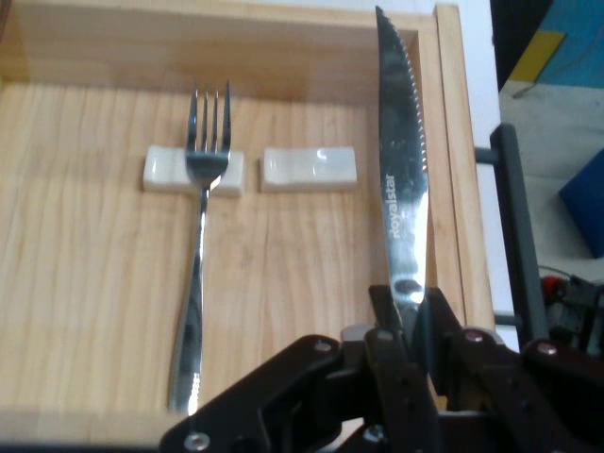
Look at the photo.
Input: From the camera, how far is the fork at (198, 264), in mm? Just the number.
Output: 407
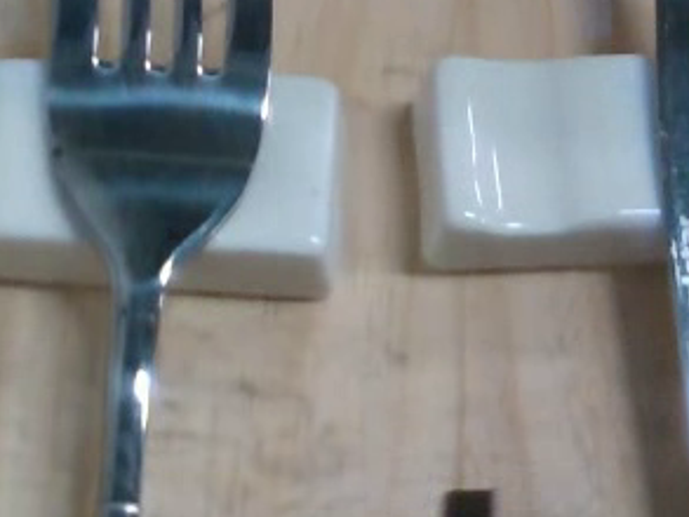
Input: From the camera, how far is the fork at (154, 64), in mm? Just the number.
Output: 213
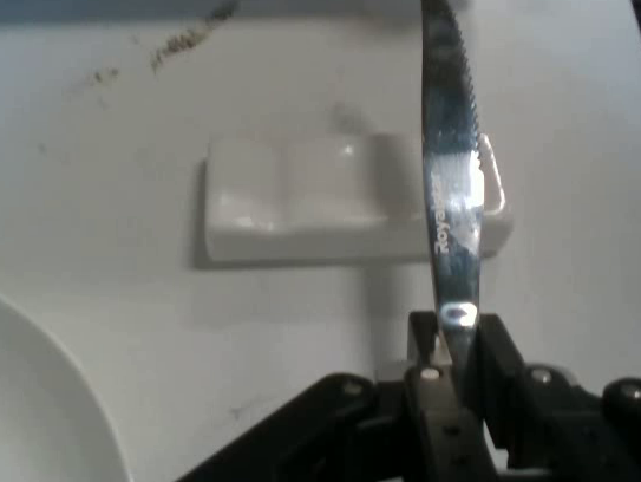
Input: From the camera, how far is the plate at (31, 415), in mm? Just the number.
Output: 202
